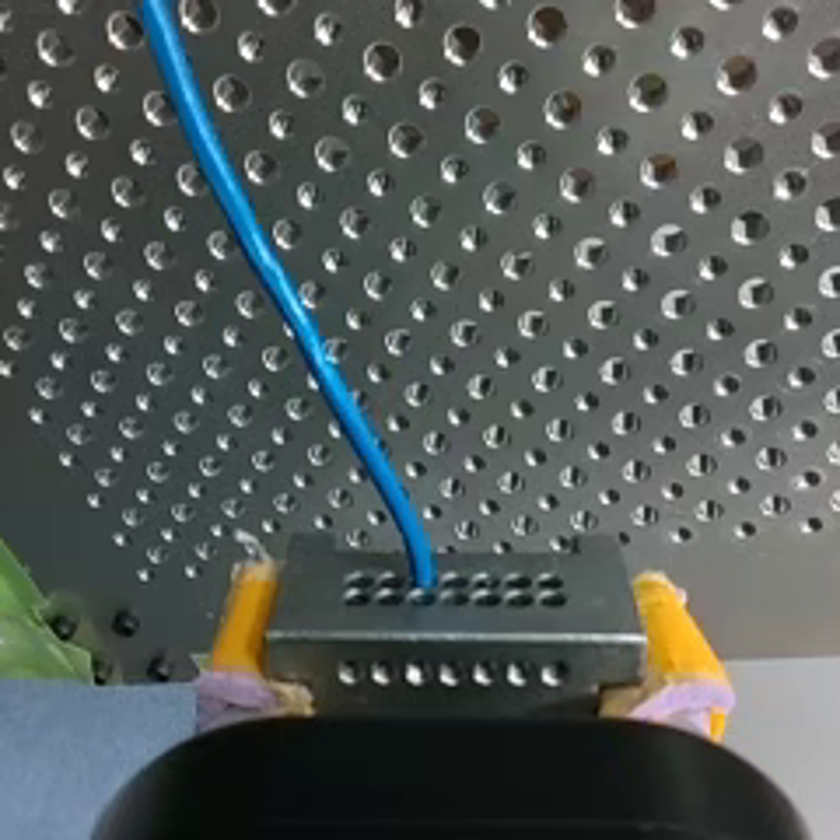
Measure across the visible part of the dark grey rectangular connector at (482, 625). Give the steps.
True size ~ 4.0 cm
Opposite edges: (271, 623), (638, 628)
Apparent size = sqrt((638 - 271)**2 + (628 - 623)**2) = 367 px
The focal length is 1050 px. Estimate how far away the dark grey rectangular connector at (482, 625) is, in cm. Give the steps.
Depth = focal length * true size / apparent size = 1050 * 4.0 / 367 = 11.4 cm
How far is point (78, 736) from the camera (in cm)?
59.6
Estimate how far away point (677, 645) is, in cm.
12.1
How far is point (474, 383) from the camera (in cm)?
31.9
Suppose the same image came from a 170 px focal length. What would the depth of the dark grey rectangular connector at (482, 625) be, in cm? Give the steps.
Depth = focal length * true size / apparent size = 170 * 4.0 / 367 = 1.9 cm
